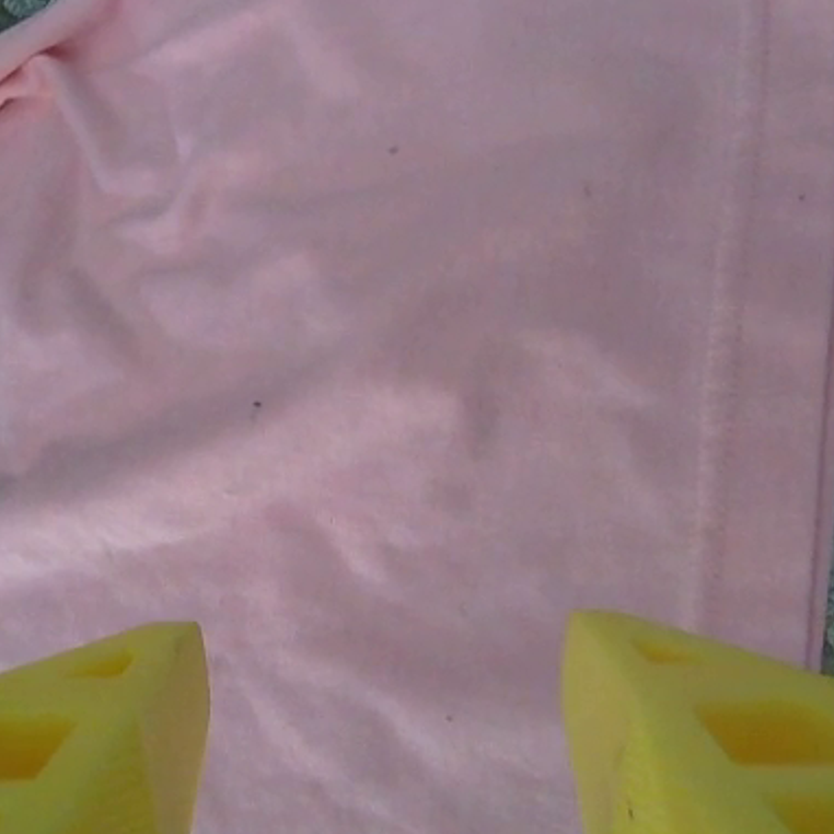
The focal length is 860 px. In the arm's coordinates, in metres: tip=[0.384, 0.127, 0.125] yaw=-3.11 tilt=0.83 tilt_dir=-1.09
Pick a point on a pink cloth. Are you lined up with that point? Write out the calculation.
Pink cloth: pixel (355, 294)
Spot straight below the gripper: (591, 618)
Offset right in the picture ≈ -0.054 m
Offset up in the picture ≈ 0.083 m
Picture right, in the arm's axes = (cos(yaw), sin(yaw)) = (cos(-3.11), sin(-3.11)) = (-1.000, -0.032)
Picture up, in the arm's axes = (-sin(yaw), cos(yaw)) = (0.032, -1.000)
Move = offset right · picture right + offset up · picture up = -0.054 · (-1.000, -0.032) + 0.083 · (0.032, -1.000) = (0.057, -0.081) m
Target = tip + move = (0.384, 0.127) + (0.057, -0.081) = (0.441, 0.046) m
Distance to move = √(0.057² + (-0.081)²) = 0.099 m
Lined up (within 0.02 m)? 0.099 ≥ 0.02, so no
